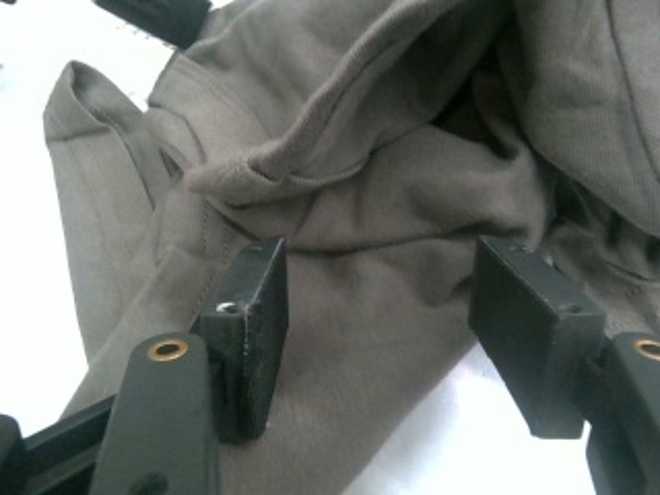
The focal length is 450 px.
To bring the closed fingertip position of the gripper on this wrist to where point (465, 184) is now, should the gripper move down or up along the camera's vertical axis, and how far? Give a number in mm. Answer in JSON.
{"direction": "up", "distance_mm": 22}

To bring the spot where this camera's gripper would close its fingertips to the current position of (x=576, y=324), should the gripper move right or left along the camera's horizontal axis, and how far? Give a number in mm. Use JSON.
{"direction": "right", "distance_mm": 27}

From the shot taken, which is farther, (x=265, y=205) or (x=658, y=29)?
(x=265, y=205)

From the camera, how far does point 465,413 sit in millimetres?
118

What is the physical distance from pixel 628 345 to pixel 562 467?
67 mm

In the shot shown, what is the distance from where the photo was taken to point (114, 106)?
0.614ft

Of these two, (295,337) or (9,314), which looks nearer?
(295,337)

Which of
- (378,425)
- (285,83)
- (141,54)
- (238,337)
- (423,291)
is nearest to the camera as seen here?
(238,337)

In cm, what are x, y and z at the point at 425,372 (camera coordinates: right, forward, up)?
(2.2, 10.3, -2.9)

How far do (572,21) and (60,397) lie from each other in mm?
138

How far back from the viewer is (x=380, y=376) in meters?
0.099

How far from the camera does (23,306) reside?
13.8cm

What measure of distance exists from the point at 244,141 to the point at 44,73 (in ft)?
0.475

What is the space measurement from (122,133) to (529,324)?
165mm

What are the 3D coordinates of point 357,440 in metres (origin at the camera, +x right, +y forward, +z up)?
(0.006, 0.092, -0.040)

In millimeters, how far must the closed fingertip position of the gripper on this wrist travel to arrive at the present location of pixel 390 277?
11

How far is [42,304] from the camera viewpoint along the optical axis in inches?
5.01

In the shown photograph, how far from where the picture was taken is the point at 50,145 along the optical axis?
17.8 centimetres

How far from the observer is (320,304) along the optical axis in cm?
11.9

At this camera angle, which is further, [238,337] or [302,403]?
[302,403]

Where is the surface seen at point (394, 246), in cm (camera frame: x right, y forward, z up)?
(1.8, 12.7, 0.0)

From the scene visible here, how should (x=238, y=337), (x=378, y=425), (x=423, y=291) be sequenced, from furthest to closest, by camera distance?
(x=423, y=291) → (x=378, y=425) → (x=238, y=337)

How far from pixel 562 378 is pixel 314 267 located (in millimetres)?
74

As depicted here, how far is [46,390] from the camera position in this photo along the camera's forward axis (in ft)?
0.375

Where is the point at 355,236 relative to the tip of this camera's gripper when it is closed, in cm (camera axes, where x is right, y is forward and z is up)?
(-0.4, 1.6, 1.0)

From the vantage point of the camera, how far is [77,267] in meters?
0.133
